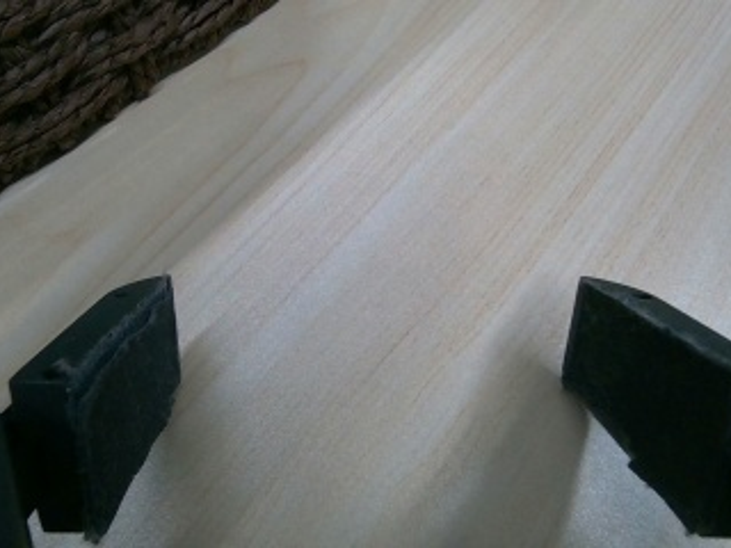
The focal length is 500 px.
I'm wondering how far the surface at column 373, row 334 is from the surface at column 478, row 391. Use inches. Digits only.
1.0
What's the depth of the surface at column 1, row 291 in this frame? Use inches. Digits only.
4.2
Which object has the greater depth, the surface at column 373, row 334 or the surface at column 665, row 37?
surface at column 665, row 37
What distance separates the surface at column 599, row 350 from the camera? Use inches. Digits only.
3.3
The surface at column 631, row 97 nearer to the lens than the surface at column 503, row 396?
no
